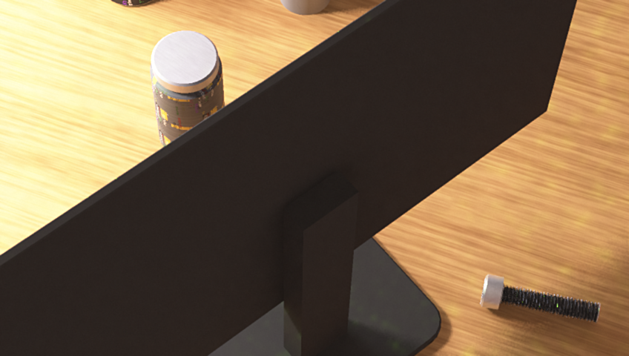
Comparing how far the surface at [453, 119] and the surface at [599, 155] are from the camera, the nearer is the surface at [453, 119].
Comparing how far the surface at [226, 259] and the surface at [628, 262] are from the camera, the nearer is the surface at [226, 259].
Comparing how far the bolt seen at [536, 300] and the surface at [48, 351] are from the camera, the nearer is the surface at [48, 351].
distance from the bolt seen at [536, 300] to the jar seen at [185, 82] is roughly thirty-eight centimetres
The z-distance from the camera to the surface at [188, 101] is one hundred forty-six centimetres.
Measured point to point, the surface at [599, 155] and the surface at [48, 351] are sixty-six centimetres apart.
